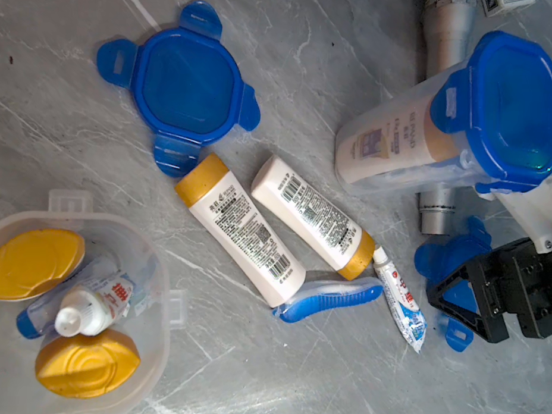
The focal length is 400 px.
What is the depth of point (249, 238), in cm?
30.0
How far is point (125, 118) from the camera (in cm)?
29.4
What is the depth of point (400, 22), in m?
0.399
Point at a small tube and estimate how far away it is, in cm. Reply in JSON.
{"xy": [91, 308], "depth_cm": 16.3}
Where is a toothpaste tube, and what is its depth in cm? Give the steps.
Pixel: (402, 295)
Opposite edges: (373, 252), (423, 344)
Apparent size = sqrt((423 - 373)**2 + (344 - 252)**2) = 105 px
Actual size ~ 10.0 cm
Depth = focal length * actual size / apparent size = 400 * 10.0 / 105 = 38.1 cm
